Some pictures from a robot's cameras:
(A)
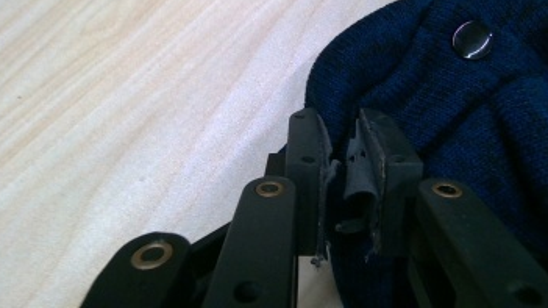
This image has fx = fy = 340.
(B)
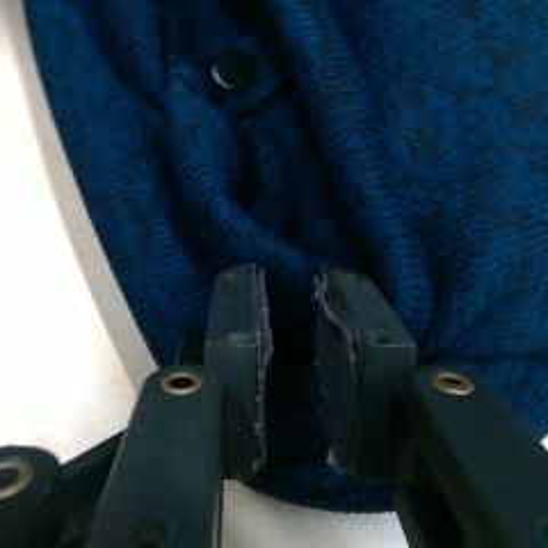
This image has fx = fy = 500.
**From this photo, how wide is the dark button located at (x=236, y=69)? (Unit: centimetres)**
1.1

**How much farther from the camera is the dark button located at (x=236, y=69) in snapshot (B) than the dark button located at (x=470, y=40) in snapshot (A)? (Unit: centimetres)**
2.4

